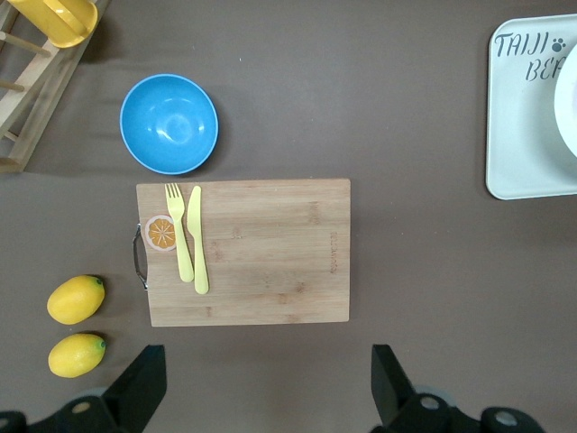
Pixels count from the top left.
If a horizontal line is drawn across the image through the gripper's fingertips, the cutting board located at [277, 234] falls above it.
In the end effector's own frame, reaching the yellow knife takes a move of 14 centimeters to the left, 3 centimeters up and 38 centimeters forward.
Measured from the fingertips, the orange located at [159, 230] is 43 centimeters away.
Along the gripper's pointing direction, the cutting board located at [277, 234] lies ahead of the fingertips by 39 centimeters.
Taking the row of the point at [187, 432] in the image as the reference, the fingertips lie above it.
